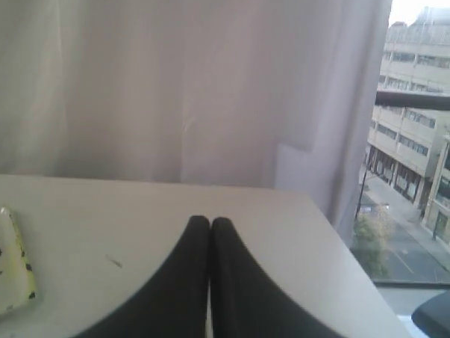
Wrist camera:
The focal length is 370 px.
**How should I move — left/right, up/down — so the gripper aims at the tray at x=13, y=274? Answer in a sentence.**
Move 242 millimetres left and 242 millimetres down.

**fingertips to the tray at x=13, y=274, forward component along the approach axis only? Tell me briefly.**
Around 277 millimetres to go.

